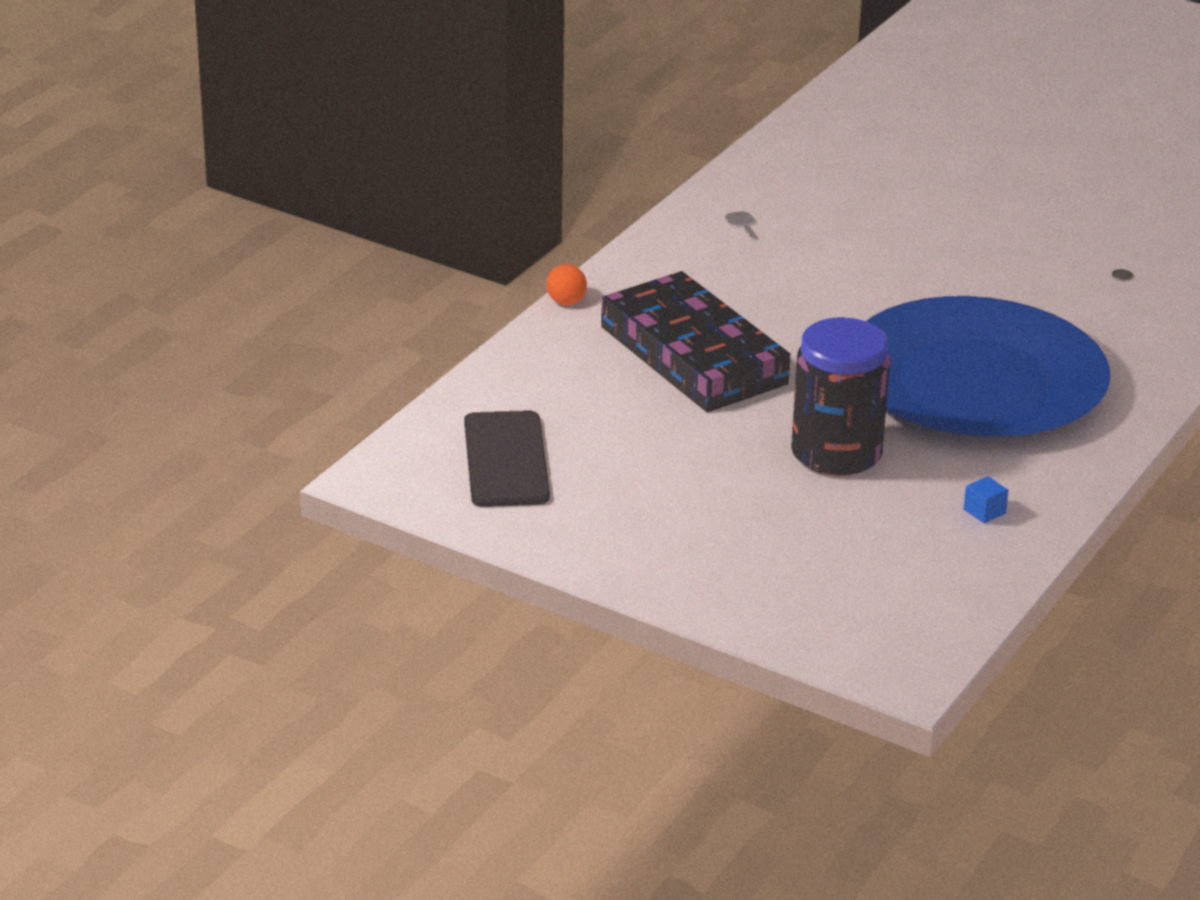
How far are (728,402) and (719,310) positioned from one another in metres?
0.116

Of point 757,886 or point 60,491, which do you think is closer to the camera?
point 757,886

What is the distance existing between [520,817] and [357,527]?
2.232 feet

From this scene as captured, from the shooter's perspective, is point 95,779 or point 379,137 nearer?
point 95,779

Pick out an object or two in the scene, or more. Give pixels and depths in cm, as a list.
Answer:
- plate (989, 366): 279.7 cm
- ball (566, 284): 285.9 cm

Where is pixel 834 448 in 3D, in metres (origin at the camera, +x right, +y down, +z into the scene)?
(0.208, -0.001, 2.624)

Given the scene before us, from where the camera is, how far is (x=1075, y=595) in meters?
3.533

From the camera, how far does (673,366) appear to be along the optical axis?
108.46 inches

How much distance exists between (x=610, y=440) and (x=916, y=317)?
0.356 metres

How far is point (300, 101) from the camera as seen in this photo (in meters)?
4.148

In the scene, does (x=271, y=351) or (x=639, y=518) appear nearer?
(x=639, y=518)

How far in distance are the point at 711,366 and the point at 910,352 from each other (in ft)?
0.694

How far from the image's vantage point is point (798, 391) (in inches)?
103.29

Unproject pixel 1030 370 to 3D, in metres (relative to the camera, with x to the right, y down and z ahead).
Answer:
(0.406, -0.075, 2.793)

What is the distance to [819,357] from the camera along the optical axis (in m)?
2.585

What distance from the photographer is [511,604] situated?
349.9 centimetres

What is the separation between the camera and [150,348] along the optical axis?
3961 mm

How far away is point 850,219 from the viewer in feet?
9.965
